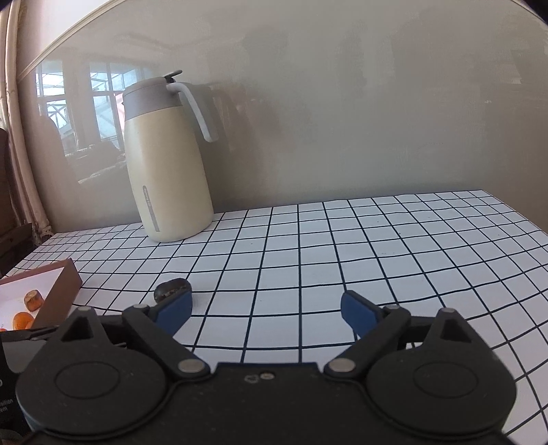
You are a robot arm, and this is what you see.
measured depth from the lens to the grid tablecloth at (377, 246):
12 in
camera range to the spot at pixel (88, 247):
17 in
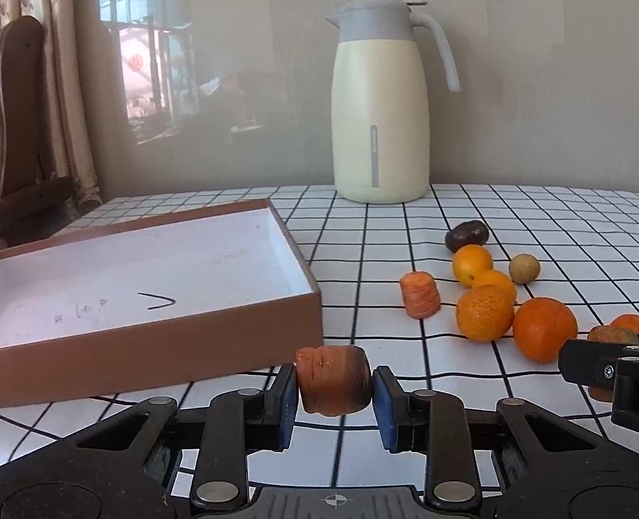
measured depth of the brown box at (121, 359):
8 in
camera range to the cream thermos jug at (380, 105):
18 in
